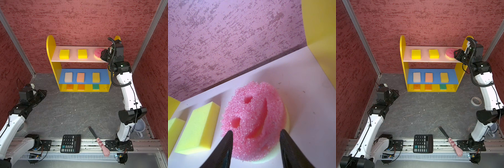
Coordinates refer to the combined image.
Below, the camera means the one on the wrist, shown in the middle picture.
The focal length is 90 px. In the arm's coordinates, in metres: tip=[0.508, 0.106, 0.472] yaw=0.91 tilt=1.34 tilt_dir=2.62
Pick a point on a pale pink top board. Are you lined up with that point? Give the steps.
Pale pink top board: pixel (304, 102)
Going straight down, the gripper lands at: (262, 141)
Offset right in the picture ≈ 0.056 m
Offset up in the picture ≈ 0.046 m
Picture right, in the arm's axes = (cos(yaw), sin(yaw)) = (cos(0.91), sin(0.91)) = (0.614, 0.790)
Picture up, in the arm's axes = (-sin(yaw), cos(yaw)) = (-0.790, 0.614)
Move = offset right × picture right + offset up × picture up = 0.056 × (0.614, 0.790) + 0.046 × (-0.790, 0.614) = (-0.002, 0.072) m
New position = tip + move = (0.508, 0.106) + (-0.002, 0.072) = (0.506, 0.178) m
Distance to move = √((-0.002)² + 0.072²) = 0.072 m
Lined up (within 0.02 m)? 0.072 ≥ 0.02, so no
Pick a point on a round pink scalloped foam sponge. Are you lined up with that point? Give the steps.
Round pink scalloped foam sponge: pixel (253, 113)
Going straight down, the gripper lands at: (262, 141)
Offset right in the picture ≈ -0.008 m
Offset up in the picture ≈ 0.031 m
Picture right, in the arm's axes = (cos(yaw), sin(yaw)) = (cos(0.91), sin(0.91)) = (0.614, 0.790)
Picture up, in the arm's axes = (-sin(yaw), cos(yaw)) = (-0.790, 0.614)
Move = offset right × picture right + offset up × picture up = -0.008 × (0.614, 0.790) + 0.031 × (-0.790, 0.614) = (-0.029, 0.013) m
New position = tip + move = (0.508, 0.106) + (-0.029, 0.013) = (0.479, 0.119) m
Distance to move = √((-0.029)² + 0.013²) = 0.032 m
Lined up (within 0.02 m)? 0.032 ≥ 0.02, so no
